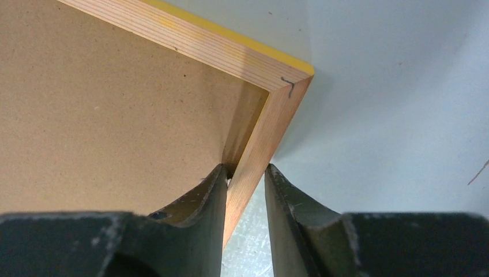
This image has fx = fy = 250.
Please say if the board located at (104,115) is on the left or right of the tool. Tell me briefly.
Easy: left.
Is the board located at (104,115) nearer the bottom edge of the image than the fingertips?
No.
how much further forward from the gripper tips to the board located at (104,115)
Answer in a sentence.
The board located at (104,115) is 2.7 centimeters ahead.
